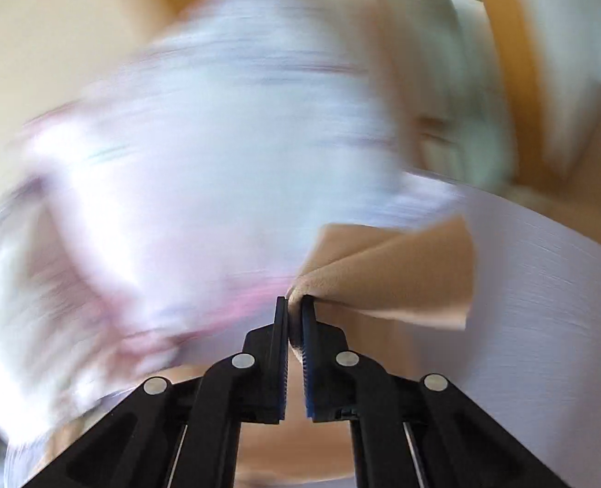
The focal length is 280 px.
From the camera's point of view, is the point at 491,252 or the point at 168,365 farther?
the point at 168,365

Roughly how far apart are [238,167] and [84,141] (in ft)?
0.65

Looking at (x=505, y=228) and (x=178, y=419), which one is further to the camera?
(x=505, y=228)

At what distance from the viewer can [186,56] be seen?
0.23 metres

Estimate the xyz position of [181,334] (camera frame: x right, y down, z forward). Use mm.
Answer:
(-148, 114, 322)

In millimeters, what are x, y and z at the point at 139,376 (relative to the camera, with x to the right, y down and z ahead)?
(-214, 181, 307)

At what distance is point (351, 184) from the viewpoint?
11.37 inches

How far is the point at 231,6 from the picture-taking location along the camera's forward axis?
23.5 cm

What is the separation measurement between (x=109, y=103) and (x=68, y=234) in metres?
0.17

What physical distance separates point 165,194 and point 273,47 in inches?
7.15

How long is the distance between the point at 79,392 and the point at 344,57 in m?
0.55

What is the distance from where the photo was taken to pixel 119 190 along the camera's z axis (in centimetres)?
24.9

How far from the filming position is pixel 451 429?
48mm

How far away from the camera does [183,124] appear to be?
236 millimetres

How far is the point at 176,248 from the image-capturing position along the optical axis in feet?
0.88

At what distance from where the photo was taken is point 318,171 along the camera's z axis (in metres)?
0.27
